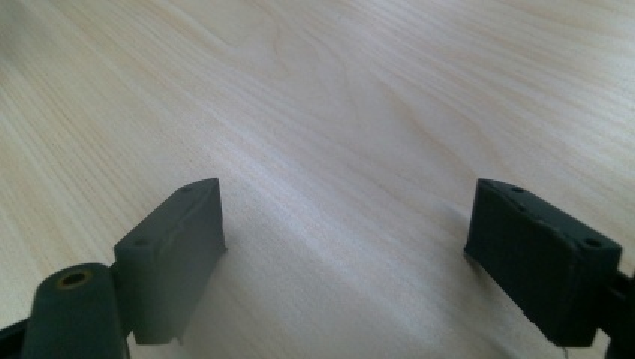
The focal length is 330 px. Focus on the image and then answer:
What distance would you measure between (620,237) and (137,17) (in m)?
0.218

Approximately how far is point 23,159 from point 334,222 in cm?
11.7

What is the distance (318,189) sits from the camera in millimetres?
113

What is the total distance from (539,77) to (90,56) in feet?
0.651

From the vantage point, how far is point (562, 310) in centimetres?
6.2

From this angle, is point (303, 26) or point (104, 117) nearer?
point (104, 117)

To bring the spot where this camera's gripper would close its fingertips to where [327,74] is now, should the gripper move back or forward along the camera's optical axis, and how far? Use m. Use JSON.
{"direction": "forward", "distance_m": 0.027}

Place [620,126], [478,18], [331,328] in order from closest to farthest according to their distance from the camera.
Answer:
[331,328]
[620,126]
[478,18]

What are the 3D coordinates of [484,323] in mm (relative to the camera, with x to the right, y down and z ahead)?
(48, 41, 92)

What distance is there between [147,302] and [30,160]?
9.8 centimetres

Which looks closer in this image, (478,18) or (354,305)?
(354,305)

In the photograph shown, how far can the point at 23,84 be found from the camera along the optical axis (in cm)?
13.8

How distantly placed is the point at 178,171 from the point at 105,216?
0.090 feet

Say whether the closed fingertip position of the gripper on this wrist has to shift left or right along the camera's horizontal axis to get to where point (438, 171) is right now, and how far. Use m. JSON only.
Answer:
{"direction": "right", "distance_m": 0.034}

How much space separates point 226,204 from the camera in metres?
0.110

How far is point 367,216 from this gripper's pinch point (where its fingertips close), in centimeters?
1.1

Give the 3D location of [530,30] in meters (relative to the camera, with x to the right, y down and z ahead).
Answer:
(0.101, -0.070, 0.152)

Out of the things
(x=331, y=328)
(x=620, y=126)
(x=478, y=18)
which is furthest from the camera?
(x=478, y=18)

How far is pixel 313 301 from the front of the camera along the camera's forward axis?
0.095 meters

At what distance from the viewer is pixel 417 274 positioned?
0.099 meters

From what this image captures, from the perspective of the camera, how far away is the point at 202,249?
0.255 ft

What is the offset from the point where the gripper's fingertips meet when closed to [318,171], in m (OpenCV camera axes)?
(-0.008, -0.009, 0.004)

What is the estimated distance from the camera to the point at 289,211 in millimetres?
109

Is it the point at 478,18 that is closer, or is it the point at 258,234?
the point at 258,234

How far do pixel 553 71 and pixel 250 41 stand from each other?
0.134 m

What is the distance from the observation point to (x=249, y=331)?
0.091 meters

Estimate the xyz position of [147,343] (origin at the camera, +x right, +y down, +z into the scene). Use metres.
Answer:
(-0.034, 0.033, 0.065)
